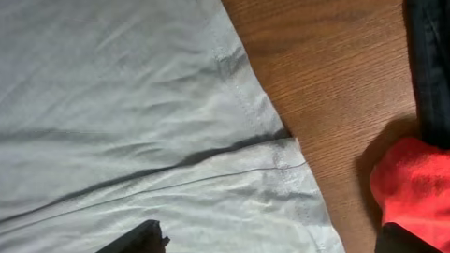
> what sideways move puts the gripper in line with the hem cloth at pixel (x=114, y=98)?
Left: 11.3cm
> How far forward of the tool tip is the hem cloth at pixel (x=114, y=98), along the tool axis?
About 13.4cm
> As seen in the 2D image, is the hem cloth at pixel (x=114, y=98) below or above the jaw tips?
Above
